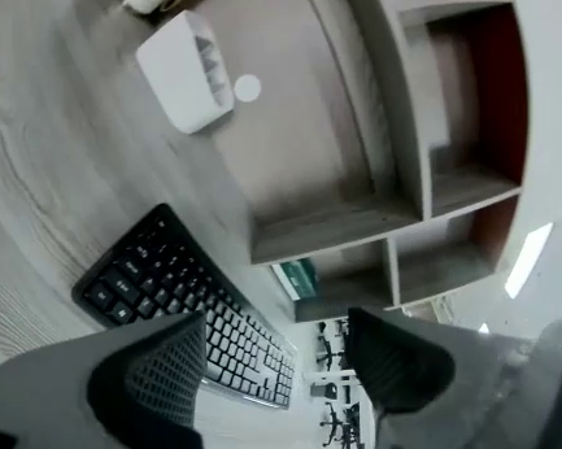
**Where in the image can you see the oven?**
I don't see an oven.

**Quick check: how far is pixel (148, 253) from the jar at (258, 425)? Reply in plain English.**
I don't see any jar in this image.

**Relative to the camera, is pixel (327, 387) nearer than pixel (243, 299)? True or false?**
false

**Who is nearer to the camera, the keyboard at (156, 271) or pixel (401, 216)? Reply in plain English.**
The keyboard at (156, 271) is in front.

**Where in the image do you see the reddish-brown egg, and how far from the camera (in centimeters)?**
I'd need a view that shows the reddish-brown egg, and this one doesn't.

